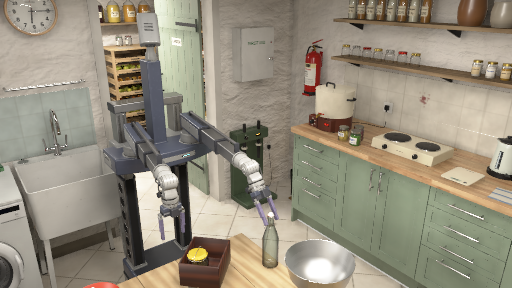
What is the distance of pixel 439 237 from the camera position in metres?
2.418

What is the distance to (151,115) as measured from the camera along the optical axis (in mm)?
2214

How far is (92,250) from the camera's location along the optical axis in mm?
3177

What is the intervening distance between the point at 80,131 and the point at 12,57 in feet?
2.160

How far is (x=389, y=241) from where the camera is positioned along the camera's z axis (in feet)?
8.981

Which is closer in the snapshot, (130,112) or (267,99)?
(267,99)

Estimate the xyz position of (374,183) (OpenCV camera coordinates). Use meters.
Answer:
(0.819, 0.273, 2.724)

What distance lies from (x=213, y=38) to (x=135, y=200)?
1.604m

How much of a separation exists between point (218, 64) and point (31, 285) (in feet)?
7.065

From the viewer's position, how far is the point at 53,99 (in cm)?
274.6

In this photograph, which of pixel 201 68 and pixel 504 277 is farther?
pixel 201 68

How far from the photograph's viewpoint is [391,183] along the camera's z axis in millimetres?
2619

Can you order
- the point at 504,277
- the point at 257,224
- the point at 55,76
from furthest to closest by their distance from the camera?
the point at 257,224
the point at 55,76
the point at 504,277

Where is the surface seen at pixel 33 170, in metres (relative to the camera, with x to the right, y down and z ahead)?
(-1.514, 0.180, 2.683)

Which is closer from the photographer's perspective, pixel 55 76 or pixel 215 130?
pixel 215 130

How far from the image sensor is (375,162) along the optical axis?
2628 mm

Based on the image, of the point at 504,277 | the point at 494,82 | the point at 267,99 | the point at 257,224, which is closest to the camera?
the point at 504,277

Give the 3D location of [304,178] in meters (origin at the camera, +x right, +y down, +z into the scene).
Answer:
(0.399, 0.284, 3.247)

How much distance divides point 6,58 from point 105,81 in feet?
2.067

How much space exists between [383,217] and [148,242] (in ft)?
6.189

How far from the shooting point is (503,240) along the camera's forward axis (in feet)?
6.907

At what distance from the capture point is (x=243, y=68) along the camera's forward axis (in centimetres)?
346.7

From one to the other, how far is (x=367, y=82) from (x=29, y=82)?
2532 millimetres
